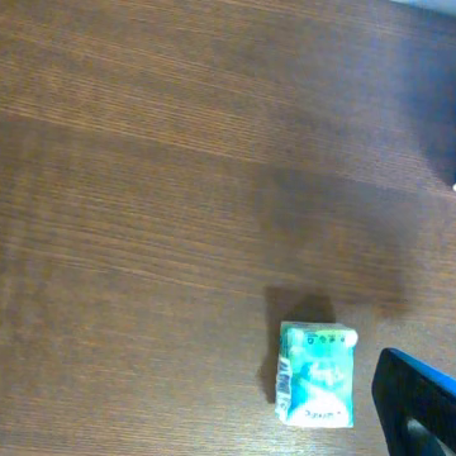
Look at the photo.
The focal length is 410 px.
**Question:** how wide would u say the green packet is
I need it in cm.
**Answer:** 5.2

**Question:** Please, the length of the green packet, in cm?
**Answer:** 7.6

